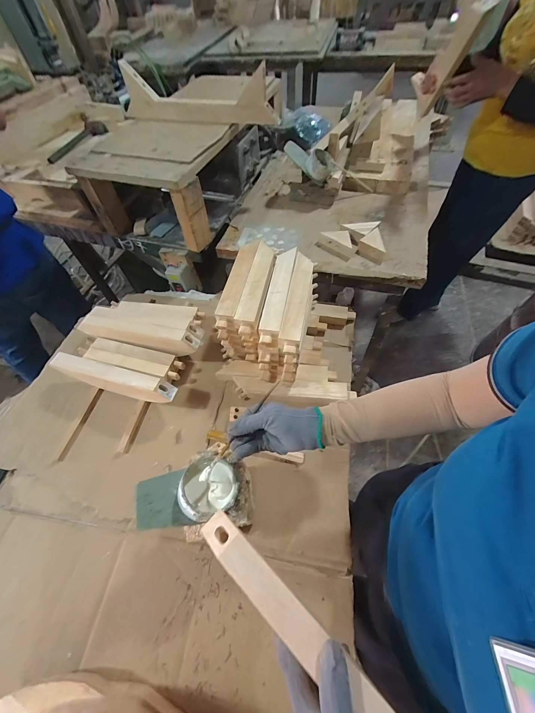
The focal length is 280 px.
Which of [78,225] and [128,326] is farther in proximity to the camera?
[78,225]

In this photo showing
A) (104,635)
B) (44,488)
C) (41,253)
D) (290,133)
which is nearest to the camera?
(104,635)

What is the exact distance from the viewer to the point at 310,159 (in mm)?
880

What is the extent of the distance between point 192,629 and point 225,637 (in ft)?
0.191

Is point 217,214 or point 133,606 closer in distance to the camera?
point 133,606

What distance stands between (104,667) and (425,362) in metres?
1.691

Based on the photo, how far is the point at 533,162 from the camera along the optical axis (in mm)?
1006

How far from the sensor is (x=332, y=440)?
1.286ft

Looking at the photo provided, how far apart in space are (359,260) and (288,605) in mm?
764

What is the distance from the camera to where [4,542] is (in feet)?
1.816

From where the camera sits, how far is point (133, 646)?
45.2 centimetres

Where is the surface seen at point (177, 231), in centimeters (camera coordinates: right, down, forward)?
(-29.2, -40.5, 90.1)

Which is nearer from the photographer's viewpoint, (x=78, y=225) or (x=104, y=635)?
(x=104, y=635)

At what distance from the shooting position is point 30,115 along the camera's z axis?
1291 millimetres

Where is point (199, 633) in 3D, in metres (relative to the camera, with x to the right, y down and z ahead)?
(-0.112, 0.457, 0.458)

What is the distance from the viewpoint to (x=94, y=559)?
0.525 metres

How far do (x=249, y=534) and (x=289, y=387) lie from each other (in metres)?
0.303

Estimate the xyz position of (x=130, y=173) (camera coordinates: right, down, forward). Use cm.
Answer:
(-35.9, -48.1, 72.8)

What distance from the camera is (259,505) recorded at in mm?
542

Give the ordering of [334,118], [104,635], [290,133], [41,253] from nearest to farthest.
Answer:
[104,635] → [41,253] → [290,133] → [334,118]

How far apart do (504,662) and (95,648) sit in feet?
1.917

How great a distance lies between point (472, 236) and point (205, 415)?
1.390 m

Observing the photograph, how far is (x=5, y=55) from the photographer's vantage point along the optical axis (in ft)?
4.187
